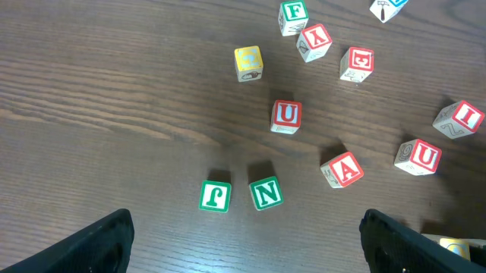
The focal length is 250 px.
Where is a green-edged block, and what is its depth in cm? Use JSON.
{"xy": [267, 196], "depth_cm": 25.6}
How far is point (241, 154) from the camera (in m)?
0.297
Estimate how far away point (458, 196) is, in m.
0.291
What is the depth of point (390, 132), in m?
0.308
